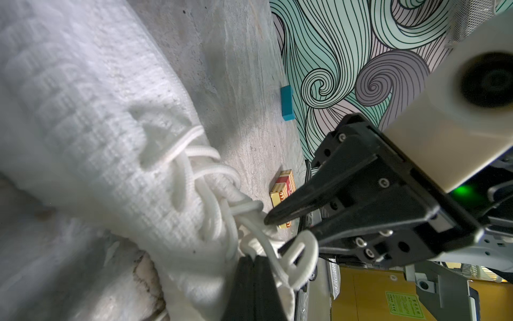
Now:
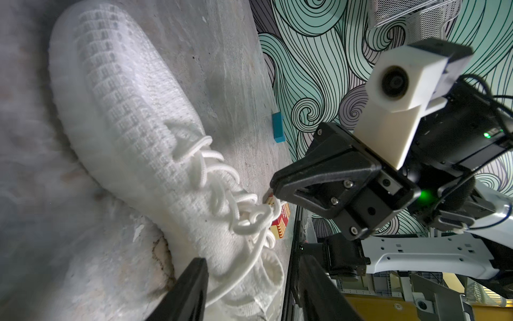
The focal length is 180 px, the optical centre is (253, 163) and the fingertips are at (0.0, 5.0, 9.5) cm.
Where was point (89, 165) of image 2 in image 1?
[15, 175]
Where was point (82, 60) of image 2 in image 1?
out of view
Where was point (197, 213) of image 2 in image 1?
[182, 243]
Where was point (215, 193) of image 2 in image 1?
[206, 212]
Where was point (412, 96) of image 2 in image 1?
out of view
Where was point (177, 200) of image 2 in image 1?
[151, 229]
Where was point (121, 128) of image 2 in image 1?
[48, 119]
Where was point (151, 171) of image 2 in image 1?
[106, 187]
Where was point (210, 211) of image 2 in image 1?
[200, 237]
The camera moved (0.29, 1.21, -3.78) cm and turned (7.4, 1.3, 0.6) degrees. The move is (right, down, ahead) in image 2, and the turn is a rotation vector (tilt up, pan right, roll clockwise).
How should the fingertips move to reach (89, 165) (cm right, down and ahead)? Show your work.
Same point in image 1: (15, 175)
Lens distortion: small
Corrected for the turn = (15, 175) rotated by (-7.4, -1.3, -0.6) degrees = (-1, 202)
Disparity in x = -1 - 89 = -90 px
Pixels from centre = -1 - 253 = -254 px
Depth = (focal length · move right - pixels from centre · move ahead) / disparity = (180 · 0.29 - (-254) · (-3.78)) / (-90) = (52.2 - 960.12) / (-90) = -907.92 / (-90) = 10.1 cm
Right of the camera = (x - centre x) · depth / focal length = (89 - 253) · 10.1 / 180 = -9.2 cm
Down from the camera = (y - centre y) · depth / focal length = (165 - 163) · 10.1 / 180 = 0.1 cm
From the fingertips = (right, down, depth) - fingertips = (-9.2, 0.1, 10.1) - (0.0, 5.0, 9.5) = (-9.2, -4.9, 0.6) cm
Between the fingers? no
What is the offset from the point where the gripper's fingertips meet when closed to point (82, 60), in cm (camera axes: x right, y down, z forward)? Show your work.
Same point in image 1: out of view, so can't triangulate
Estimated depth ≈ 8.9 cm
Right of the camera ≈ -8.5 cm
Down from the camera ≈ -4.8 cm
From the fingertips = (right, down, depth) - fingertips = (-8.5, -4.8, 8.9) - (0.0, 5.0, 9.5) = (-8.5, -9.8, -0.6) cm
Between the fingers? no
